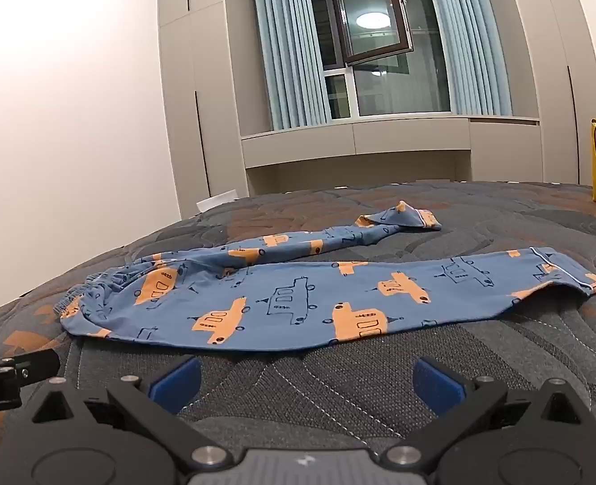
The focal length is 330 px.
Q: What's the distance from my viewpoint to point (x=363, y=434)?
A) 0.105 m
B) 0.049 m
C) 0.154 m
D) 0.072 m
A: C
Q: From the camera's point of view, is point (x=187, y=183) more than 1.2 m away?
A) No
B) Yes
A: B
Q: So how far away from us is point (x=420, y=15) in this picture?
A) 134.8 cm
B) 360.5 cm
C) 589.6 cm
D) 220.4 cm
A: D
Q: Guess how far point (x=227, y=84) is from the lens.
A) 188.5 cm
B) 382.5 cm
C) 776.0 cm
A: A
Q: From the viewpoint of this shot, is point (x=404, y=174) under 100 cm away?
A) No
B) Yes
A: A
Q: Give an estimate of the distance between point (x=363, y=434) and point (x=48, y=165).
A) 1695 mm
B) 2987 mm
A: A
